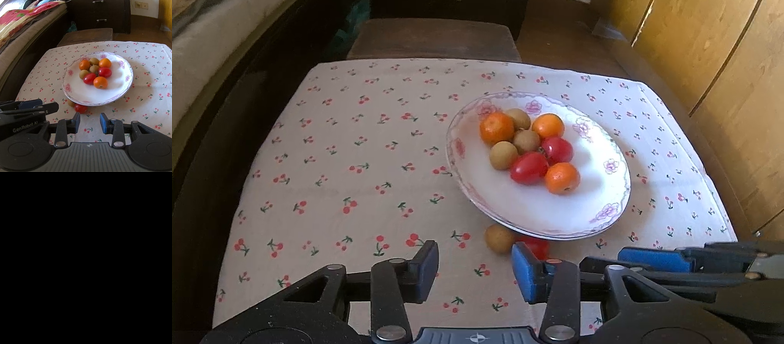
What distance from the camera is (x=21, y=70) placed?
0.365 meters

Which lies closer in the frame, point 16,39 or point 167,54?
point 167,54

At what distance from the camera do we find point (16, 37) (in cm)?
33.1

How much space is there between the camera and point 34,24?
1.346ft

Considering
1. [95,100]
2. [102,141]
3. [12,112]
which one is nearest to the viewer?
[12,112]

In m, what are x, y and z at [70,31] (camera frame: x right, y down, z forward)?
(-0.143, -0.507, 0.807)

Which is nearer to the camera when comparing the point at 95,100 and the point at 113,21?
the point at 95,100

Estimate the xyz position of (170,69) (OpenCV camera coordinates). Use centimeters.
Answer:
(26.6, -5.6, 22.6)

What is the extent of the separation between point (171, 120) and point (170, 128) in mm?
19

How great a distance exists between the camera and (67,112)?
237 millimetres

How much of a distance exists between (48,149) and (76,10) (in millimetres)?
1013

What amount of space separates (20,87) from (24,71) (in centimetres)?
7.7

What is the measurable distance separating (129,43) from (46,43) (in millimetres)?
457

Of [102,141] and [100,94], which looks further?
[100,94]

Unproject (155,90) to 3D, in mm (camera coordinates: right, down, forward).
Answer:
(178, 9, 209)

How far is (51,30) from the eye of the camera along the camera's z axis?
1.808ft

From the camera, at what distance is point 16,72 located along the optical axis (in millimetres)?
340

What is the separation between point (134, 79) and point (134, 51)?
0.433 ft

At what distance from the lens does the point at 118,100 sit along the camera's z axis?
0.223 metres

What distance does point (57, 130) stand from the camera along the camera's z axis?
72 mm

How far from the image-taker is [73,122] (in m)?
0.100

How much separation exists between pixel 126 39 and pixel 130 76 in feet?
2.454

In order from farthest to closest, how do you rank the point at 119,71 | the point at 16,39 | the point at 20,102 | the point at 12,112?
the point at 16,39, the point at 119,71, the point at 20,102, the point at 12,112
